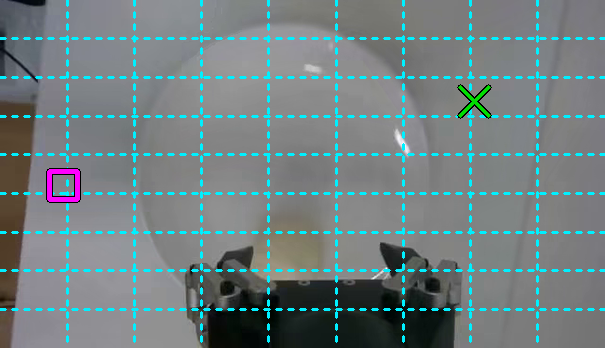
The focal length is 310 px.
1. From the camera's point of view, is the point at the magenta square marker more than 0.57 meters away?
no
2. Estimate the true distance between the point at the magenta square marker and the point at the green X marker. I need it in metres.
0.471
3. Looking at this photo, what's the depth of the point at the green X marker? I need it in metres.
0.394
